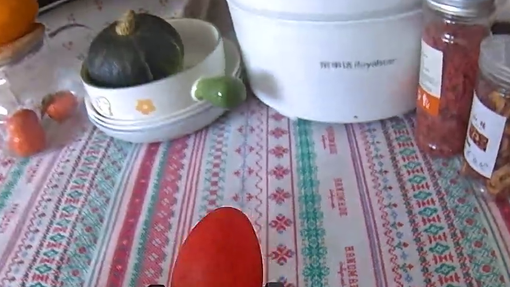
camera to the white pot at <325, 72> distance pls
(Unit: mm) It's roughly 350 millimetres from the lens.
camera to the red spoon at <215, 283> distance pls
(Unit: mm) It's roughly 115 millimetres from the lens.
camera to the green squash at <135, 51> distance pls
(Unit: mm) It's roughly 394 millimetres from the lens.
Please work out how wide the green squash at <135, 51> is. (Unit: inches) The green squash at <135, 51>: about 3.9 inches.
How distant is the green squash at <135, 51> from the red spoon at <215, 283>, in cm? It comes to 32.8 centimetres.
